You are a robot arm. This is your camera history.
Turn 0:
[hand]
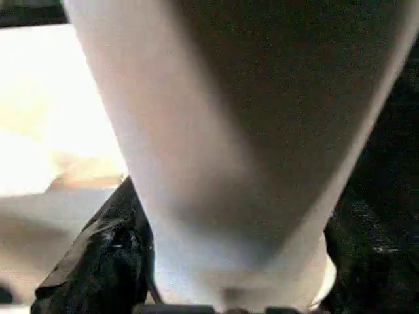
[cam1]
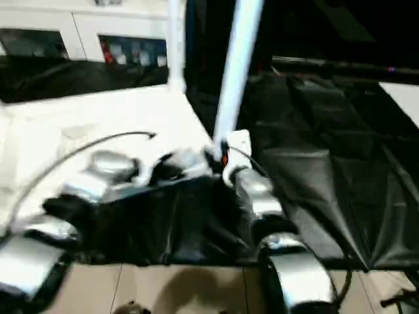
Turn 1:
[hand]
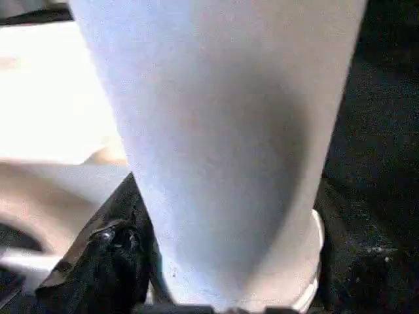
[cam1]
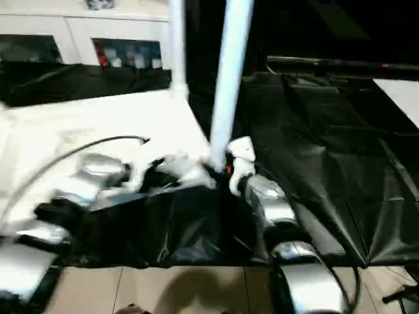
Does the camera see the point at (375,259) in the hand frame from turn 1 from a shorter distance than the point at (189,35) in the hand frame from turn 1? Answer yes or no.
no

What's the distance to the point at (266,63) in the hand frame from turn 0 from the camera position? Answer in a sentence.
I'd estimate 0.038 m.

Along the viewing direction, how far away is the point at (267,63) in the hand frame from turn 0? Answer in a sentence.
It's about 0.038 m away.

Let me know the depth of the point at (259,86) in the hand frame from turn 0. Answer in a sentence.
It's 0.040 m away.

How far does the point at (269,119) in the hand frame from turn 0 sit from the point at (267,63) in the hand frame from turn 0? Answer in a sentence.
I'd say 0.009 m.

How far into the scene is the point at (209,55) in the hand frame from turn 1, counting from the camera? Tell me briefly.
Close to 0.037 m.

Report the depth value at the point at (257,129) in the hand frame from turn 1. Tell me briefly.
About 0.044 m from the camera.

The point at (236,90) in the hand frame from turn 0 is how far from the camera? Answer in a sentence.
It's roughly 0.041 m from the lens.

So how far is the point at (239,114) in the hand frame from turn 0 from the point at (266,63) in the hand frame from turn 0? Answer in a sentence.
I'd say 0.009 m.

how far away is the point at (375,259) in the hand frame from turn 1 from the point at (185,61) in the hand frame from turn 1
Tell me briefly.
Roughly 0.062 m.

